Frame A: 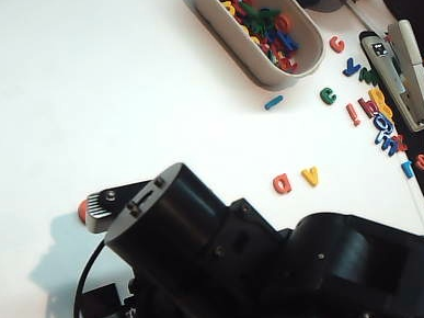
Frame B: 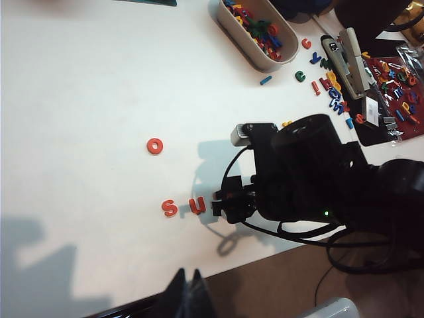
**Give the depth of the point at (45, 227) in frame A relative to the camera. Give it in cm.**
44.5cm

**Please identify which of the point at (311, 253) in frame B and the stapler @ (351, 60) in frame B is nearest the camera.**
the stapler @ (351, 60) in frame B

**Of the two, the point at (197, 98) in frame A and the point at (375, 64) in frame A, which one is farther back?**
the point at (375, 64) in frame A

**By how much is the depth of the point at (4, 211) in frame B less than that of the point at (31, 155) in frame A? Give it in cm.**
10.8cm

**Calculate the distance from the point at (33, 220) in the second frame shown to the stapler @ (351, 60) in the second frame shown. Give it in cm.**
68.0cm

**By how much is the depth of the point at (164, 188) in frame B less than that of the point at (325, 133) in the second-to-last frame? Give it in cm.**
20.0cm

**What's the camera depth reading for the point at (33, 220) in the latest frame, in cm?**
37.0cm

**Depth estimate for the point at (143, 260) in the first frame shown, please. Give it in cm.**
24.9cm

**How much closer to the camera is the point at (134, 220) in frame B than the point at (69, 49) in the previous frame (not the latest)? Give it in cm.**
11.5cm

